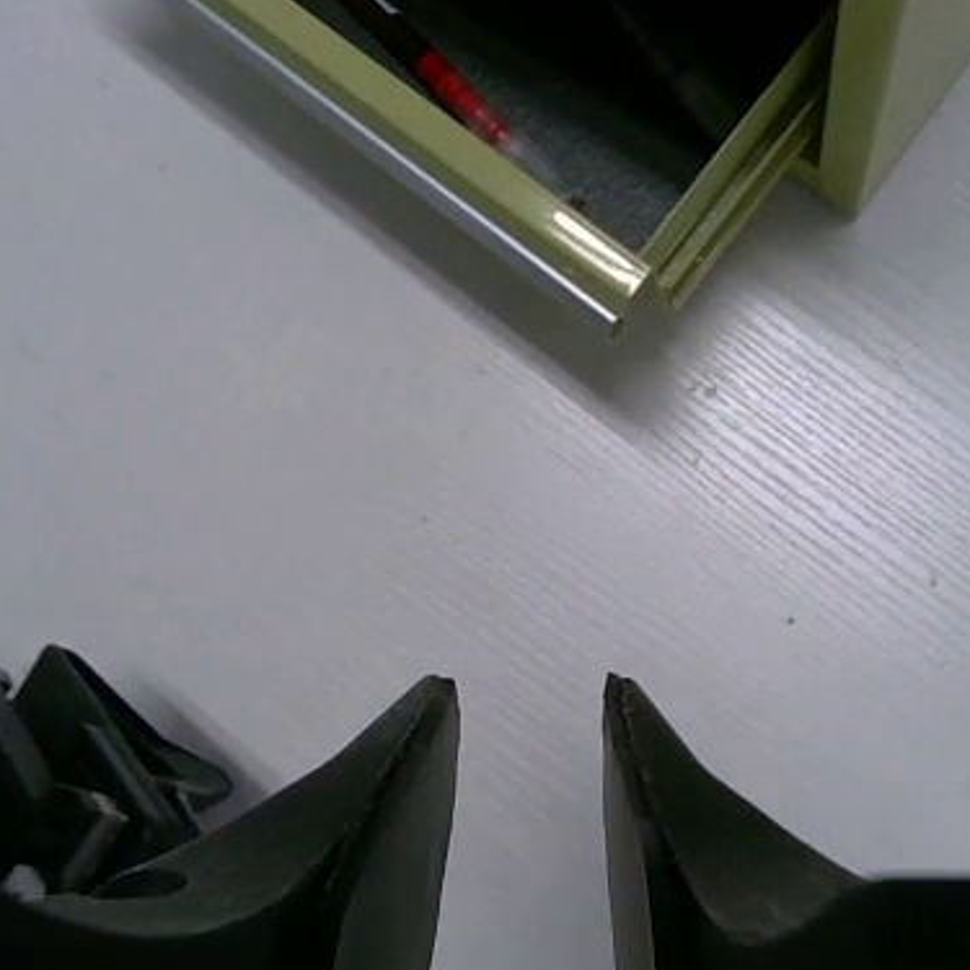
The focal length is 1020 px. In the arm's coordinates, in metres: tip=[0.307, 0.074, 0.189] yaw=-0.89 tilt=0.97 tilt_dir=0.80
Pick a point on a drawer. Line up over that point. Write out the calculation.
Drawer: pixel (619, 252)
Spot straight below the gripper: (648, 679)
Error right in the image: about 0.001 m
Error up in the image: about 0.107 m
Image right, in the arm's axes = (cos(yaw), sin(yaw)) = (cos(-0.89), sin(-0.89)) = (0.629, -0.777)
Image up, in the arm's axes = (-sin(yaw), cos(yaw)) = (0.777, 0.629)
Move = error right * image right + error up * image up = 0.001 * (0.629, -0.777) + 0.107 * (0.777, 0.629) = (0.084, 0.067) m
Goal = tip + move = (0.307, 0.074) + (0.084, 0.067) = (0.391, 0.141) m
Distance to move = sqrt(0.084^2 + 0.067^2) = 0.107 m
Lined up to begin with (within 0.02 m)? 0.107 >= 0.02, so no
